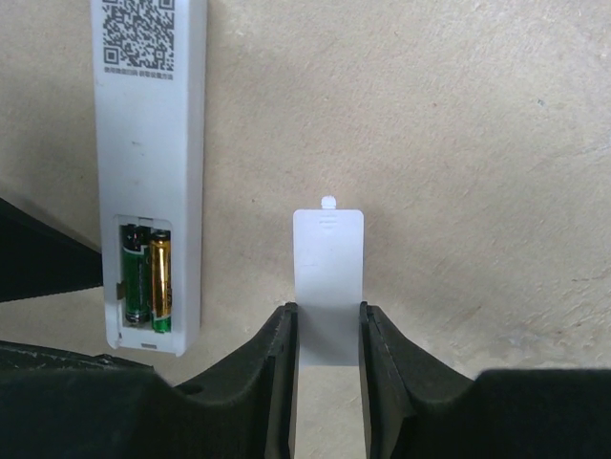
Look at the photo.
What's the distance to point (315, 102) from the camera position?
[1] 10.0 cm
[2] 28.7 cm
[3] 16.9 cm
[3] 16.9 cm
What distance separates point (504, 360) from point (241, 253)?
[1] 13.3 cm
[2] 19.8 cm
[1] 13.3 cm
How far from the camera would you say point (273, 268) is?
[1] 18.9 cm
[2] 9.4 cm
[1] 18.9 cm
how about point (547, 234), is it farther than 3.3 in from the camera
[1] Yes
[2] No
[1] Yes
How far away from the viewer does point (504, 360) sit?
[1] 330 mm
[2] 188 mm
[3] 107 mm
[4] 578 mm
[2] 188 mm
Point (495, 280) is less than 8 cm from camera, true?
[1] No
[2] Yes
[1] No
